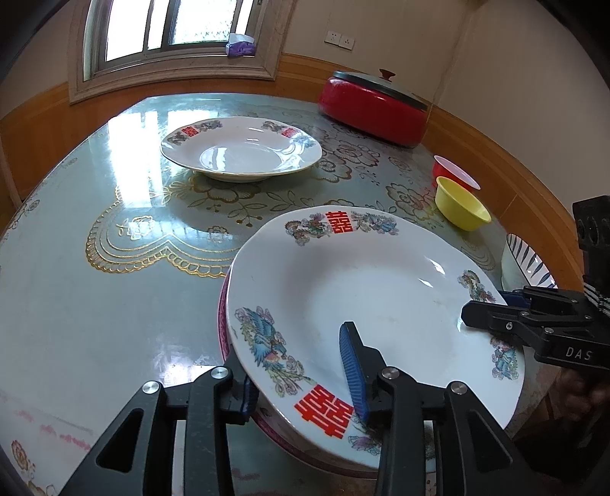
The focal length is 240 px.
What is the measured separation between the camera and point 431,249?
0.604ft

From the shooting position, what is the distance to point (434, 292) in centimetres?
17.1

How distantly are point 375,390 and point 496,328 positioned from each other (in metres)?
0.114

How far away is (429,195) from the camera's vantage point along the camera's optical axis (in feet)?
1.218

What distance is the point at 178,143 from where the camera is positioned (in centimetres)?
23.4

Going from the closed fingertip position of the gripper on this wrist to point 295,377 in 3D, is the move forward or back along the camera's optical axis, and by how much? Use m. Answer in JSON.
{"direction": "back", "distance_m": 0.044}

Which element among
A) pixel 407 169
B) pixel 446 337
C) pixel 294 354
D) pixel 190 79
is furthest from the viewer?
pixel 190 79

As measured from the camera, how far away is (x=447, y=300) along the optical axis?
0.164m

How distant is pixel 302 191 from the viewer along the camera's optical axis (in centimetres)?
26.8

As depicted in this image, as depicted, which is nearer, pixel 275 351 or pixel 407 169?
pixel 275 351

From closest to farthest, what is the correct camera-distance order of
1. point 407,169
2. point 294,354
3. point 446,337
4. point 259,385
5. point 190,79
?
1. point 259,385
2. point 294,354
3. point 446,337
4. point 407,169
5. point 190,79

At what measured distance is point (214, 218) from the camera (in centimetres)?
20.7

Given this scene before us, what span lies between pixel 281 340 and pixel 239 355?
0.024 m

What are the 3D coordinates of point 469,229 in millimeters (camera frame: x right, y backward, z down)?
(270, -310, -59)

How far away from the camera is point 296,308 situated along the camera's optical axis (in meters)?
0.128

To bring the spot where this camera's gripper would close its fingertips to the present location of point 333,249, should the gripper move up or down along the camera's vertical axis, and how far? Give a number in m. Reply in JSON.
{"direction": "up", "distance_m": 0.046}

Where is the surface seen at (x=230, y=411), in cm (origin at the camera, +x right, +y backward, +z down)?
(-2.5, -6.5, 4.9)

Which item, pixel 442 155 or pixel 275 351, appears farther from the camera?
pixel 442 155

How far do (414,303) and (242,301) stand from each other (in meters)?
0.127

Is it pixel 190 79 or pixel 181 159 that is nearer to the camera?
pixel 181 159

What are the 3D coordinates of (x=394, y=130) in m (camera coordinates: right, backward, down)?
(0.231, -0.497, -0.347)

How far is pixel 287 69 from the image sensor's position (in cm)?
98.1

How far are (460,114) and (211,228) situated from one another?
1.705 metres

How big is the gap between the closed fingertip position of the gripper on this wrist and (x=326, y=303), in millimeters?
24

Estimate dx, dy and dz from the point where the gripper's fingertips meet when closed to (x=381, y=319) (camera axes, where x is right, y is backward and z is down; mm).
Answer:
(52, -18, 1)

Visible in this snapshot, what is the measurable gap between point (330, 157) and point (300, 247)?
0.881ft

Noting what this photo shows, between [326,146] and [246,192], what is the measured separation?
22.6cm
